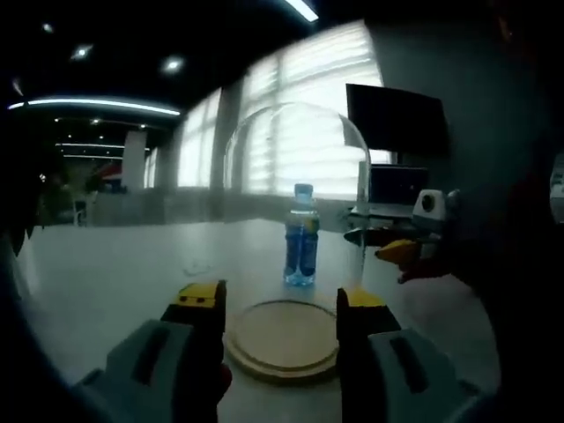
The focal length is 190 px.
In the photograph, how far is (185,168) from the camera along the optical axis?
352.5cm

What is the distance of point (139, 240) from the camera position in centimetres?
55.1

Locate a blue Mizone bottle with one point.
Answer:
(300, 238)

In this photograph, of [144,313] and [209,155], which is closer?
[144,313]

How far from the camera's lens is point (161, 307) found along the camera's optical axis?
0.224m

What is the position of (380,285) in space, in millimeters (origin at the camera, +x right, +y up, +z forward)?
(211, -182, 353)

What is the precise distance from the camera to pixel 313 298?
32.1 centimetres

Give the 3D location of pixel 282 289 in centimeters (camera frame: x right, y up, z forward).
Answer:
(-0.9, -17.3, 35.5)

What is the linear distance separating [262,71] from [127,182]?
3952 mm

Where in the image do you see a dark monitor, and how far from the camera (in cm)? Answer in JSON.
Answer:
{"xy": [397, 119], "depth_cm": 82.0}

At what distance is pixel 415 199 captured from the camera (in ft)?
2.801

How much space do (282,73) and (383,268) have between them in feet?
7.512

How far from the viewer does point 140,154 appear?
3554 mm

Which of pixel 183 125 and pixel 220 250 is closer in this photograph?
pixel 220 250

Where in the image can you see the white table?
(115, 272)

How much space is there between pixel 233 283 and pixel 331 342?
25.1cm

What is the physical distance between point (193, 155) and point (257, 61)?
2170 millimetres

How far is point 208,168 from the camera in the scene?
292.8cm

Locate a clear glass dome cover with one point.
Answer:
[295, 176]

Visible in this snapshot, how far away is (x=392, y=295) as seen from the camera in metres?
0.304

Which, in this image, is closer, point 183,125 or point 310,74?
point 310,74
